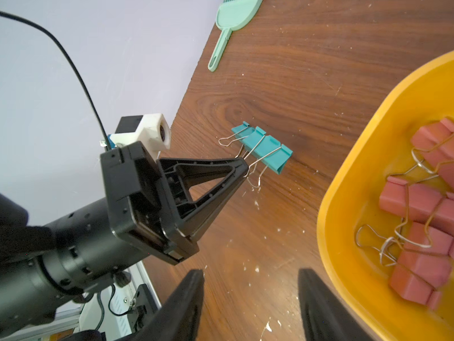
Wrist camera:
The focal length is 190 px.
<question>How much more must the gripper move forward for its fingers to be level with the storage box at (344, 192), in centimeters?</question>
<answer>It's 6.3 cm.</answer>
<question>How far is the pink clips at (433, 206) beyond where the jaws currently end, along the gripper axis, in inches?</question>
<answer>2.2 in from the fingertips.</answer>
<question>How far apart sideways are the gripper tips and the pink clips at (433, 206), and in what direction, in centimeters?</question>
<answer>About 14.4 cm right, I think.</answer>
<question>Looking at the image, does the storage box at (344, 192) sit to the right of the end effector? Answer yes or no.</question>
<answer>yes</answer>
